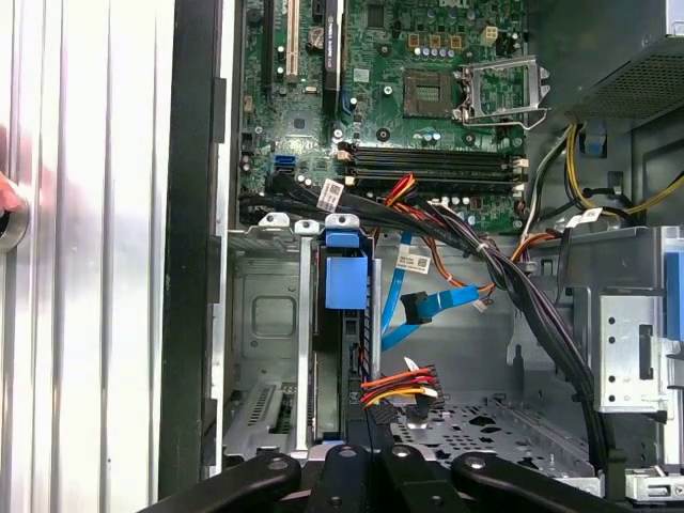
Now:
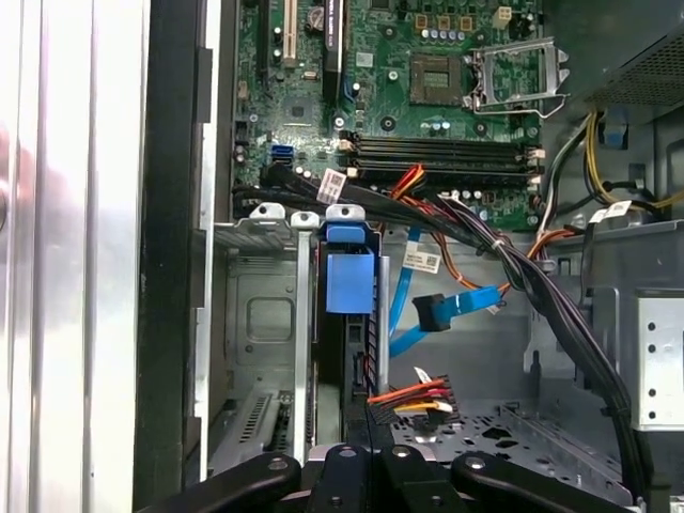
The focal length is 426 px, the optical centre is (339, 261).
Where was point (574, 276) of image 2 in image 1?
[554, 276]
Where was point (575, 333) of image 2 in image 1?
[549, 329]
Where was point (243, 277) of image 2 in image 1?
[248, 277]
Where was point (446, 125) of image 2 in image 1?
[436, 136]
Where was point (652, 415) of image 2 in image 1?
[612, 398]
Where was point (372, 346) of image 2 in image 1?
[366, 339]
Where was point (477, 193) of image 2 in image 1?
[465, 200]
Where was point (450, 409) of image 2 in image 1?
[435, 395]
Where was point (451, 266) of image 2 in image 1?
[441, 267]
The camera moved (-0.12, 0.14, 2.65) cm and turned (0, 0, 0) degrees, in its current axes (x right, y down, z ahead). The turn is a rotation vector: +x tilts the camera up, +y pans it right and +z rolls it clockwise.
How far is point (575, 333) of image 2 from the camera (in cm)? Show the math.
In image 1: (549, 329)
Lens distortion: small
Without the rotation = (549, 329) rotated by (0, 0, 0) degrees = (549, 329)
Parallax in x = 549 − 575 = -26 px
Pixels from centre = 549 − 339 = 210 px
Depth = (focal length × move right − pixels from centre × move ahead) ÷ parallax = (426 × (-0.12) − 210 × 2.65) ÷ (-26) = (-51.12 − 556.5) ÷ (-26) = -607.62 ÷ (-26) = 23.4 cm
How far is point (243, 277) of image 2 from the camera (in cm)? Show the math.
In image 1: (248, 277)
Lens distortion: small
Without the rotation = (248, 277) rotated by (0, 0, 0) degrees = (248, 277)
Parallax in x = 248 − 243 = 5 px, too small to triangulate
Depth ≈ 33.7 cm
